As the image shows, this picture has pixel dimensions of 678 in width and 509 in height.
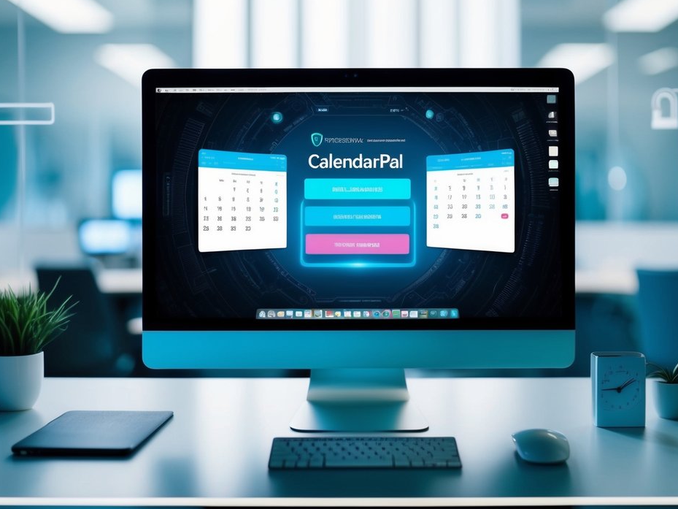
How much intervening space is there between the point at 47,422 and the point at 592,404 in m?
0.98

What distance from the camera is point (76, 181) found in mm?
4218

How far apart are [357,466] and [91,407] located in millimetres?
630

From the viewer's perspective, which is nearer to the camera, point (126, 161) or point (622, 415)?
point (622, 415)

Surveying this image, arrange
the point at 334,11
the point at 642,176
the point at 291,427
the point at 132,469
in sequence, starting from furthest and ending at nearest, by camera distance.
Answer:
the point at 642,176 → the point at 334,11 → the point at 291,427 → the point at 132,469

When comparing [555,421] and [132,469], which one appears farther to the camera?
[555,421]

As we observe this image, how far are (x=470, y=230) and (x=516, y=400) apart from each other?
394 mm

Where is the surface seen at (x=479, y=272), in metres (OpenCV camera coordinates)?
(0.25, 0.03, 1.14)

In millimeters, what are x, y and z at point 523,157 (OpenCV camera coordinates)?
(333, -175, 1137)

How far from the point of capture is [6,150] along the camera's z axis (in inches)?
142

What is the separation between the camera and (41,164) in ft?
12.9

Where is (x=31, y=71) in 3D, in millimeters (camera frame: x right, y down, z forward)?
(-1841, -1094, 3862)

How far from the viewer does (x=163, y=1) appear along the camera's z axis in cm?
402

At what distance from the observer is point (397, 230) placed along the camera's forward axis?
1145mm

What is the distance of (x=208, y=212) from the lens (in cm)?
115

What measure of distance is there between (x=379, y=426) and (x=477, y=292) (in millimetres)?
295

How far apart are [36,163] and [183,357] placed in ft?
10.5

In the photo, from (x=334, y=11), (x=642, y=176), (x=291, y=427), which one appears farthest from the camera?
(x=642, y=176)

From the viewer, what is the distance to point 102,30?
13.3 ft

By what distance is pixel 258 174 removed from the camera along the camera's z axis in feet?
3.78

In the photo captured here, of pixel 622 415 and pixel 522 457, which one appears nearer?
pixel 522 457

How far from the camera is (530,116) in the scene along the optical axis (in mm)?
1137

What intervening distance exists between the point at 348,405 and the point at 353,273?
248mm
